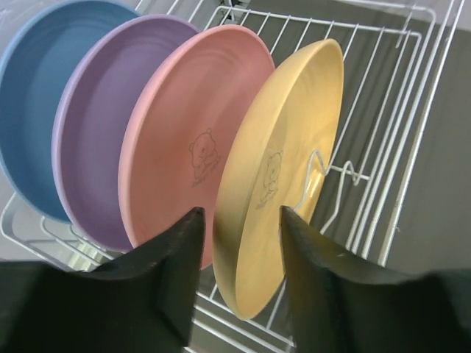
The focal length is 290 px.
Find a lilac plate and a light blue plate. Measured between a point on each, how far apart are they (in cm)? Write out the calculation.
Lilac plate: pixel (108, 80), depth ≈ 19.0 cm
Light blue plate: pixel (40, 60), depth ≈ 20.3 cm
Gap across the image ≈ 5.8 cm
Depth gap = 20.3 − 19.0 = 1.3 cm
Total distance = √(gap across the image² + depth gap²) = √(5.8² + 1.3²) = 5.9 cm
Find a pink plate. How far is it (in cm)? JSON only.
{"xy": [192, 107], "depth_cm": 19.3}
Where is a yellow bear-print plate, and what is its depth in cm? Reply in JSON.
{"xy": [247, 187], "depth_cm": 12.9}
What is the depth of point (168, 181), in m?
0.194
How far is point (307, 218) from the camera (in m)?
0.280
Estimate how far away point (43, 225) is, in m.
0.293
